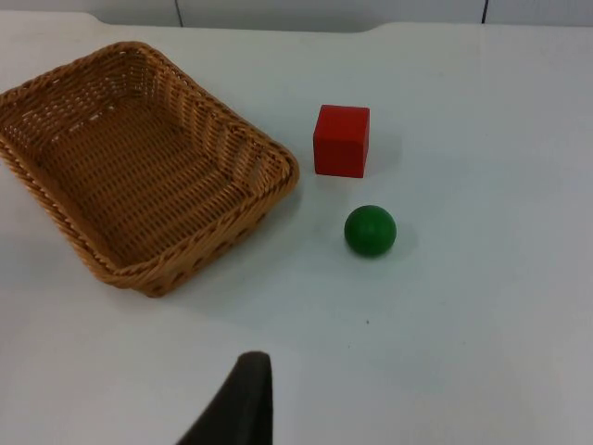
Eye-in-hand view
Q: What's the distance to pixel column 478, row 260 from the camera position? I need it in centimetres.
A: around 47.3 centimetres
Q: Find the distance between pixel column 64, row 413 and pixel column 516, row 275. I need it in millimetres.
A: around 360 millimetres
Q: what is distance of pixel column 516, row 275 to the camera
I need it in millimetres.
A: around 460 millimetres
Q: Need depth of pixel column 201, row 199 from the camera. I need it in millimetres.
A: around 523 millimetres
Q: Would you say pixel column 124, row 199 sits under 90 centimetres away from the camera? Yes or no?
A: yes
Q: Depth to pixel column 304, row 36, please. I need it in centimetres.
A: around 71.2 centimetres
